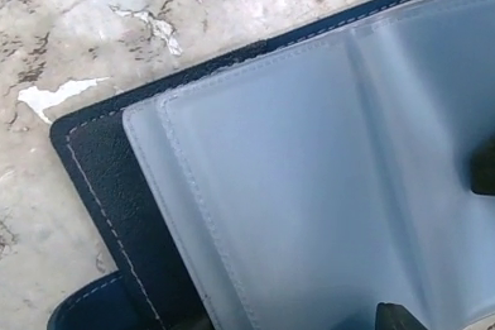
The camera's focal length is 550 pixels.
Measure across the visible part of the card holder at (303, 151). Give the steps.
True size ≈ 9.4 cm
Opposite edges: (368, 18), (478, 316)
Size in the image = √((478 - 368)² + (316 - 18)²) = 318 px
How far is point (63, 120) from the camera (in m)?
0.14
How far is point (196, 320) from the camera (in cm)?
12.8
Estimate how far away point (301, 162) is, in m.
0.14
